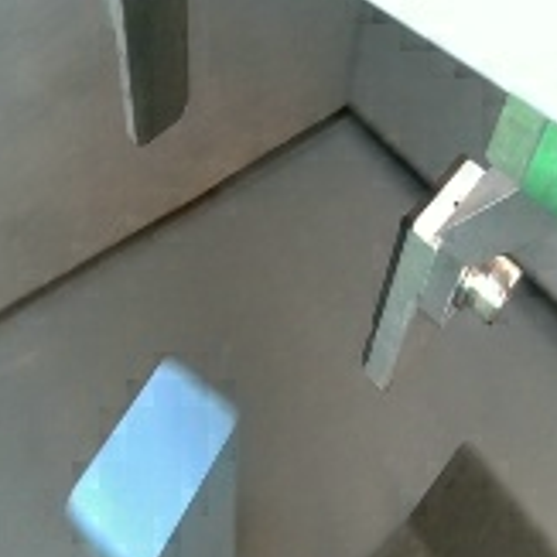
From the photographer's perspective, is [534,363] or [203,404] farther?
[534,363]

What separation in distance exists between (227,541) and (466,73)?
289 mm

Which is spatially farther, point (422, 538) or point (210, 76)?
point (210, 76)

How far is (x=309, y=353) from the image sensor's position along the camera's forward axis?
0.313m

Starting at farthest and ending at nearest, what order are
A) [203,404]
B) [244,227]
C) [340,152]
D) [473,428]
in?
[340,152] > [244,227] > [473,428] > [203,404]

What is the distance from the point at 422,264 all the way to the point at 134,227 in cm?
26.9

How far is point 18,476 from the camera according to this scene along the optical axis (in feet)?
0.851

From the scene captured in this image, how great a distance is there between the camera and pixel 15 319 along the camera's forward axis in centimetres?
31.0

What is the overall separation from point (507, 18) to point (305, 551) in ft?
0.719

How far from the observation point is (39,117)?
312mm

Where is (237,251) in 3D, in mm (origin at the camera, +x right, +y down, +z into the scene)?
(-27, -13, 350)

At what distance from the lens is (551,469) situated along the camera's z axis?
28.5 cm

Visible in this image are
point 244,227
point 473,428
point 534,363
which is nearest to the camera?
point 473,428

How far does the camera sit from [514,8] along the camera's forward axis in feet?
0.231

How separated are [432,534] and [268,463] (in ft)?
0.270

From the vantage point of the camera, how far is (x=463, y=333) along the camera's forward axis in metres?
0.327

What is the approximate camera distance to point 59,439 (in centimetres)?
27.2

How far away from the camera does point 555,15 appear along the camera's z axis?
0.068 metres

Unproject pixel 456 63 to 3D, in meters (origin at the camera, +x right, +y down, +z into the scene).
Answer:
(0.120, -0.110, 0.386)

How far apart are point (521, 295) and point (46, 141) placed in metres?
0.299

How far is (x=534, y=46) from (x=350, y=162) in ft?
1.104

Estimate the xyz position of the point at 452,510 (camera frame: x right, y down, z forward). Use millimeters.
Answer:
(79, 79, 246)

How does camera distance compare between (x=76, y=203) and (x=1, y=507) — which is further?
(x=76, y=203)
